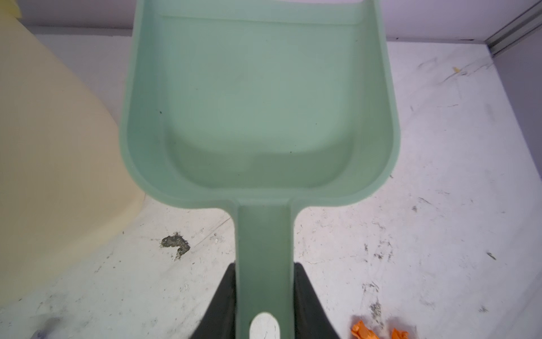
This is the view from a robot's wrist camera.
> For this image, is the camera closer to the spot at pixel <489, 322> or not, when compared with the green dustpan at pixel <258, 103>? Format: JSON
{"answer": false}
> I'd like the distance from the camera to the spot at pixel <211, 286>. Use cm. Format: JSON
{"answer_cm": 21.7}
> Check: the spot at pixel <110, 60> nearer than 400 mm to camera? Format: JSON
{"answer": true}
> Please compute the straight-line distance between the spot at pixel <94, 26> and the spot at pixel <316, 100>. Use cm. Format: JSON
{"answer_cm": 35.7}
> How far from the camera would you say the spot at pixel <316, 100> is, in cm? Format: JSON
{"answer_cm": 12.4}
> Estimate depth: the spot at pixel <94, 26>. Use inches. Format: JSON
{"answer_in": 11.0}
